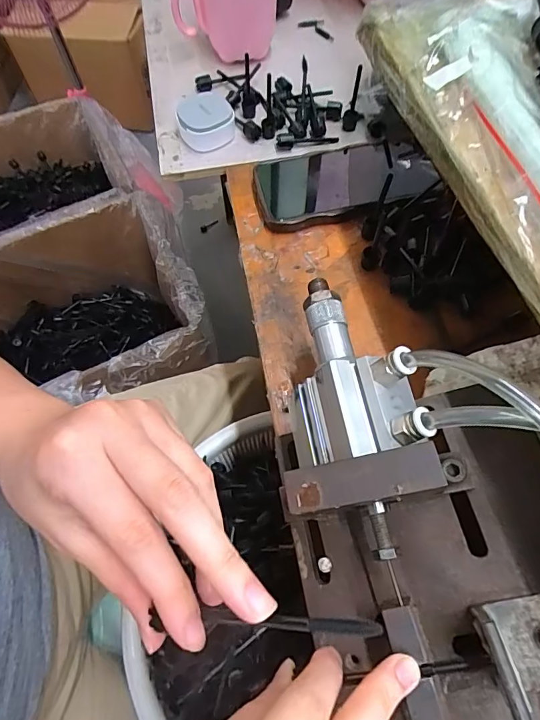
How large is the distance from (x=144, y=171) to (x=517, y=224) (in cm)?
90.7

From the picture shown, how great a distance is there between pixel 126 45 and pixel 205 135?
0.956 metres

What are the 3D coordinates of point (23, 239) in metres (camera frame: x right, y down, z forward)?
(-0.422, -0.206, 0.705)

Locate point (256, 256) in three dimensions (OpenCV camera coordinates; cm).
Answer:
(-1.3, -9.0, 37.0)

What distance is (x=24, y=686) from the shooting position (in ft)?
0.996

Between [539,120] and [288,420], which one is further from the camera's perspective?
[288,420]

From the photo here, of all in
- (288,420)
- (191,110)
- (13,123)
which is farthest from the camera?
(13,123)

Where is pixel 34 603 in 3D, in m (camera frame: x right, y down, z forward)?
(-0.180, 0.184, 0.330)

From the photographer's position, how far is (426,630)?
0.761 ft

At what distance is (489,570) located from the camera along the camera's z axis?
23.3 centimetres

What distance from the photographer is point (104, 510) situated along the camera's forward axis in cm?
15.7

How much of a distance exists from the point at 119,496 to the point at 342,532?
0.486ft

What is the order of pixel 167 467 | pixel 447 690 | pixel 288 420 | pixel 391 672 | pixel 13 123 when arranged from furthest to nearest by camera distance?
pixel 13 123, pixel 288 420, pixel 447 690, pixel 391 672, pixel 167 467

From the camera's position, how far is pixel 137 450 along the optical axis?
0.553ft

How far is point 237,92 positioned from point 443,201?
0.245 metres

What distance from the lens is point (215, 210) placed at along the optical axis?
1295 millimetres

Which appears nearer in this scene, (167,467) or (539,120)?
(167,467)

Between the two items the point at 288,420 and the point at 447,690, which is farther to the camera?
the point at 288,420

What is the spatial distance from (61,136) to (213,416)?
760mm

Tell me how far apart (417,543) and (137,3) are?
134.2 centimetres

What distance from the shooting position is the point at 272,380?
327 millimetres

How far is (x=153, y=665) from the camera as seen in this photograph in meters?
0.398

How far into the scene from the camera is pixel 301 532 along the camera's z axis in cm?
26.5
